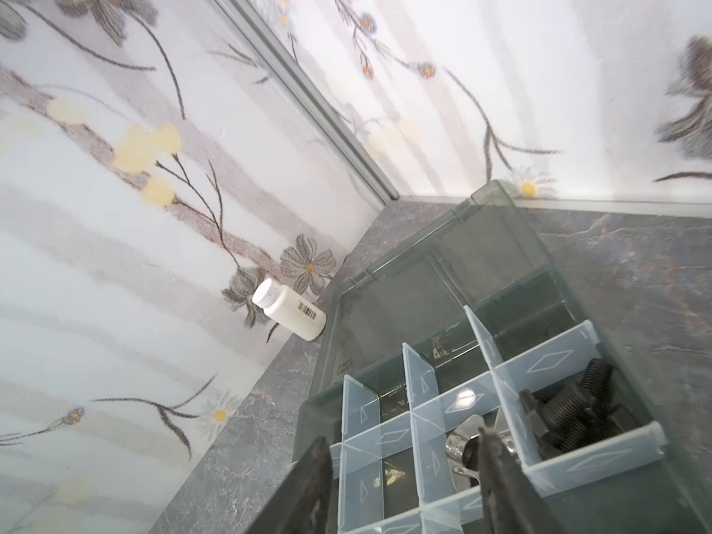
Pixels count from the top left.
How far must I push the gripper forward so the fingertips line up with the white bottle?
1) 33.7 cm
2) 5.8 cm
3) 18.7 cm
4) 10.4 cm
1

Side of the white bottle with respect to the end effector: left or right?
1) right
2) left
2

